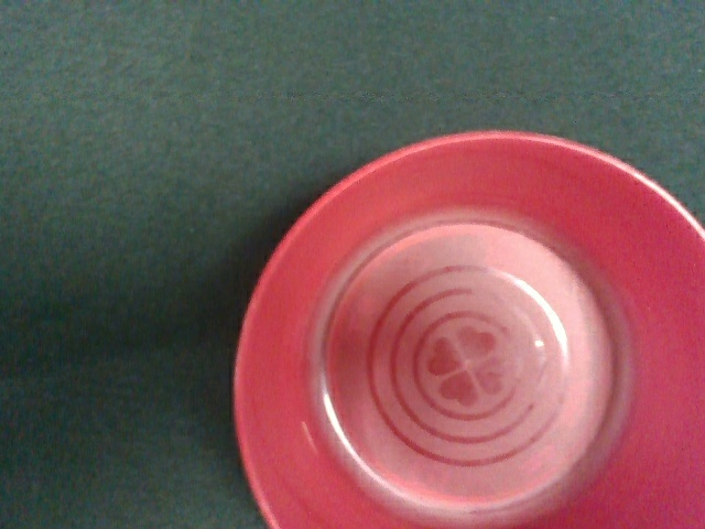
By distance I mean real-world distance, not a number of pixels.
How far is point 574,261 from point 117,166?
137 mm

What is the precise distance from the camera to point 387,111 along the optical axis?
0.650 ft

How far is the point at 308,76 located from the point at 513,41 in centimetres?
6.1

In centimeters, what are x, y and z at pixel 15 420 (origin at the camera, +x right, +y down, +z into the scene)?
(-10.0, 4.6, 20.1)

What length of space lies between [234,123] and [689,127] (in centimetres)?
13.3

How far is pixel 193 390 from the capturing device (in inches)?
7.88

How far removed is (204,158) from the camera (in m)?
0.20

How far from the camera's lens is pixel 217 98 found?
199 mm

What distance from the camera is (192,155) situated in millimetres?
199

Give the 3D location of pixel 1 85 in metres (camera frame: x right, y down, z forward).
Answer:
(-0.104, -0.053, 0.200)

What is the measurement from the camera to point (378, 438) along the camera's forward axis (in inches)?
7.78

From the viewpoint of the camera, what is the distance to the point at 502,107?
0.648 ft

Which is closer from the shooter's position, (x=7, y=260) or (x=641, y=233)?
(x=641, y=233)

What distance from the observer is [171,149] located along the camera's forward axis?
0.20m

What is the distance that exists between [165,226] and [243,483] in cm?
8.0

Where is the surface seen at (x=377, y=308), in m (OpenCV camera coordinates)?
(0.007, 0.013, 0.197)

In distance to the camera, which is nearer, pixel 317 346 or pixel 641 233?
pixel 641 233

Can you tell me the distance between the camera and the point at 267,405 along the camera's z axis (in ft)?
0.55

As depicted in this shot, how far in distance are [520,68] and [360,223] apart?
0.07 metres

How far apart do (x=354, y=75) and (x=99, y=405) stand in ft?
0.41

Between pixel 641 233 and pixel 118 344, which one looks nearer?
pixel 641 233
